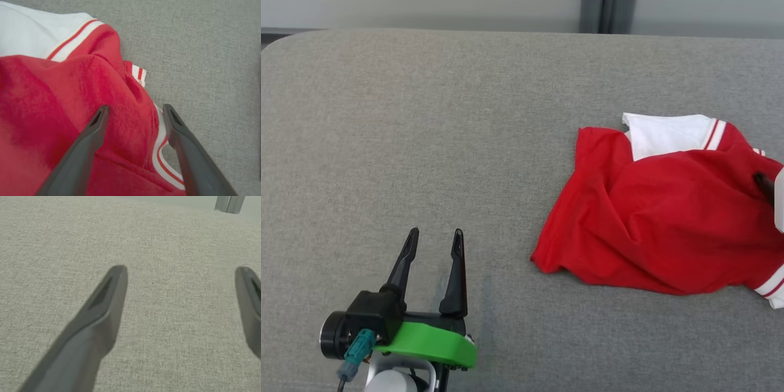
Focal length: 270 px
By my estimate, the spot at column 137, row 254 is two hundred ninety-three millimetres from the camera.
As the crow flies, the spot at column 199, row 227 to the spot at column 162, row 265 is one hundred ten millimetres.
In this image, the depth of the spot at column 256, row 334 is roughly eighty-one millimetres.
The spot at column 16, row 306 lies at roughly two hundred thirty-six millimetres from the camera.
The z-distance from the camera to the spot at column 199, row 227 is three hundred fifty-two millimetres.
The range from the camera to the spot at column 204, row 309 is two hundred thirty-nine millimetres.
